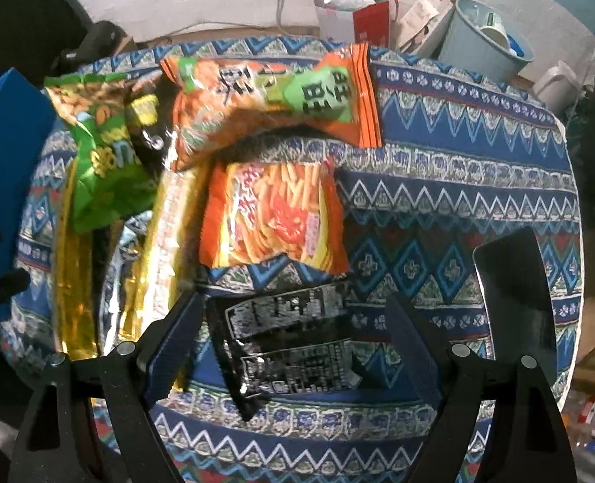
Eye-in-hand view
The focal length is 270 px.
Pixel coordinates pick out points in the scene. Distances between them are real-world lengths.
The Euclidean distance from the point at (108, 46) to the point at (149, 184) measures 89.3 cm.
The 3D distance between the point at (277, 193) and the point at (355, 116) comes to 8.3 cm.
The z-distance from the camera to the point at (108, 46) is 54.7 cm.
